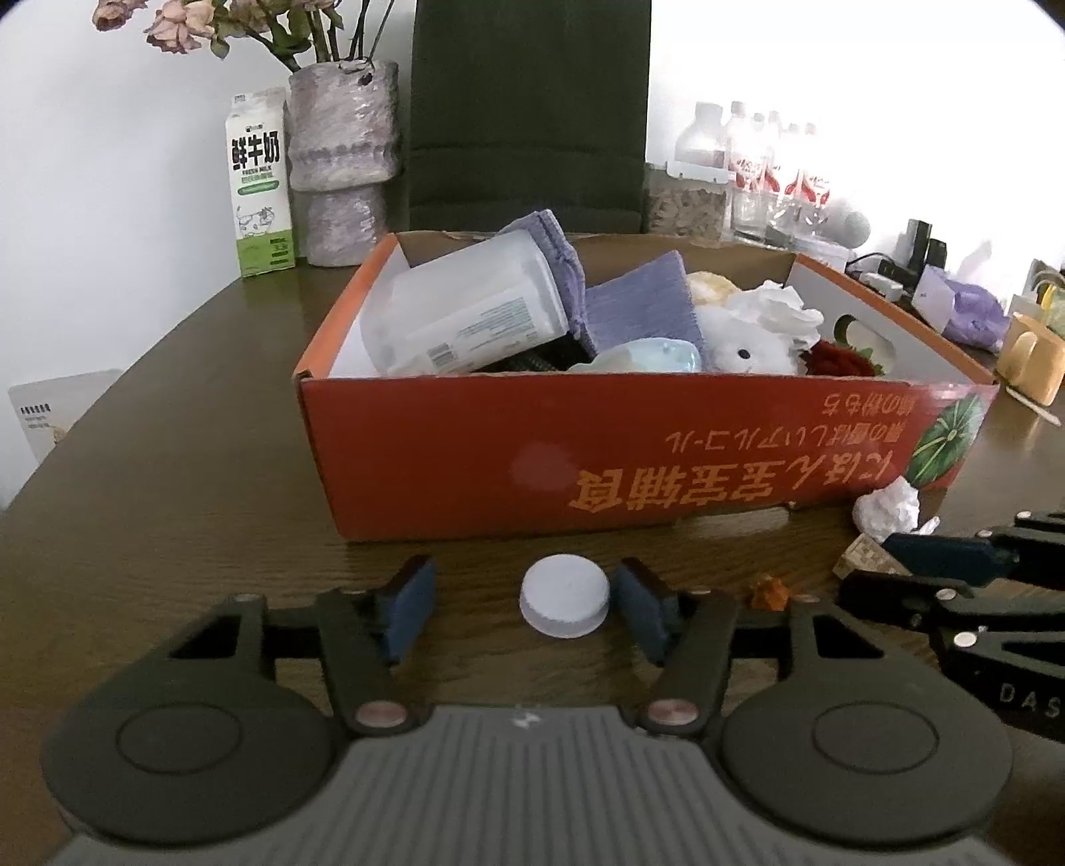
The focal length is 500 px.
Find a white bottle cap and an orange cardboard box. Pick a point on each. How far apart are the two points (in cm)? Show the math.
White bottle cap: pixel (564, 595), depth ≈ 15.7 cm
Orange cardboard box: pixel (600, 459), depth ≈ 16.5 cm
Offset in the image plane ≈ 4.6 cm
Depth offset = 16.5 - 15.7 = 0.8 cm
Straight-line distance = sqrt(offset in the image plane^2 + depth offset^2) = sqrt(4.6^2 + 0.8^2) = 4.7 cm
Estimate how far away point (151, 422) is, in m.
0.254
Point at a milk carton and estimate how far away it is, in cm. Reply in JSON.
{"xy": [260, 193], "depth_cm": 46.4}
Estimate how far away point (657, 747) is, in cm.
5.0
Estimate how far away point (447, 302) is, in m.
0.202
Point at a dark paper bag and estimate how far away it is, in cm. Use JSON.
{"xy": [530, 113], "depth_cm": 43.8}
